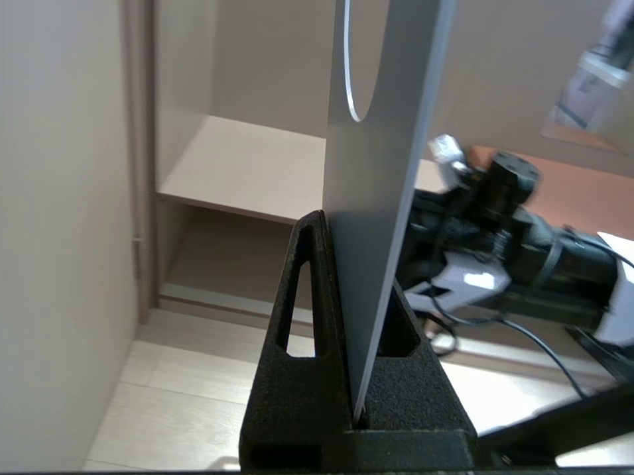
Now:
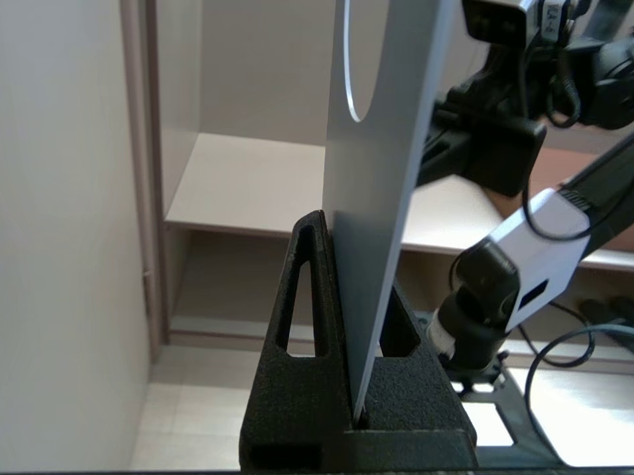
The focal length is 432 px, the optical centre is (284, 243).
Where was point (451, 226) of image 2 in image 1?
hidden
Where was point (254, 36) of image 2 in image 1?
[265, 27]
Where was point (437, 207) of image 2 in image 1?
hidden
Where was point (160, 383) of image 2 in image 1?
[145, 342]
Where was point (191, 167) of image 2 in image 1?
[194, 147]
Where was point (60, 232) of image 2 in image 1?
[39, 188]
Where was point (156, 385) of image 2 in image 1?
[141, 342]
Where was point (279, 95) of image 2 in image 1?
[286, 86]
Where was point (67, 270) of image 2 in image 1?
[46, 222]
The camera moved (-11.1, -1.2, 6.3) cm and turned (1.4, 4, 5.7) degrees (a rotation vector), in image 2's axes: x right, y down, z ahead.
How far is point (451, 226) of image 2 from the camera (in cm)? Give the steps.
Match in image 1: hidden, so can't triangulate
Estimated depth ~ 102.0 cm
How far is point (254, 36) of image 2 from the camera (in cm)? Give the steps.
Match in image 1: (265, 27)
Lens distortion: small
Without the rotation = (265, 27) rotated by (-1.4, -4, -5.7) degrees = (214, 43)
Parallax in x = 214 - 254 = -40 px
Pixels from centre = 214 - 284 = -70 px
Depth = (focal length * move right - pixels from centre * move ahead) / parallax = (432 * (-11.1) - (-70) * 6.3) / (-40) = (-4795.2 - (-441)) / (-40) = -4354.2 / (-40) = 108.9 cm
